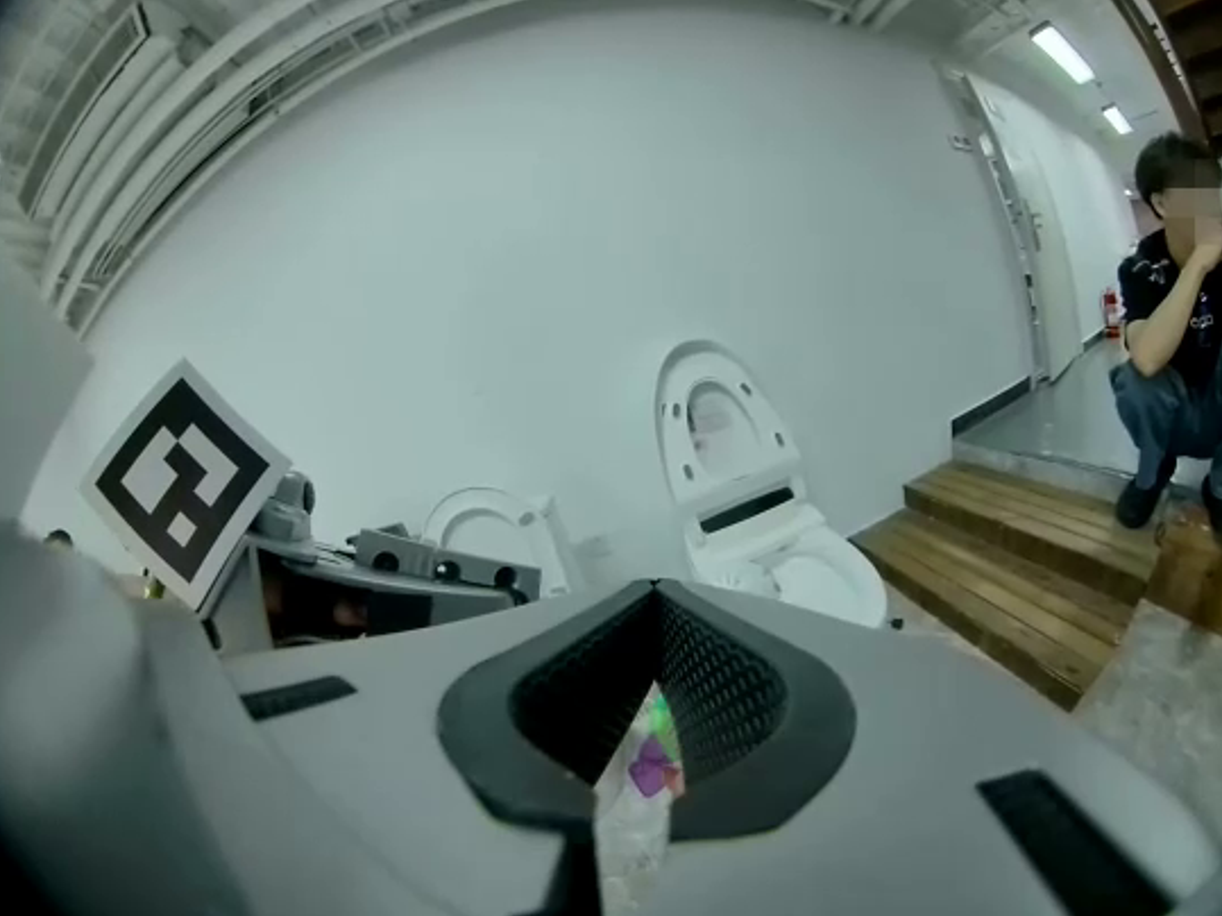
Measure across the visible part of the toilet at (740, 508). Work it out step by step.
Real size ≈ 40.8 cm
Endpoints: (683, 545), (801, 471)
Size in pixels = √((801 - 683)² + (545 - 471)²) = 139 px
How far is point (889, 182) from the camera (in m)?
1.19
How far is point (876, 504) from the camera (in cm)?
129.7
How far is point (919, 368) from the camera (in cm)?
127.0
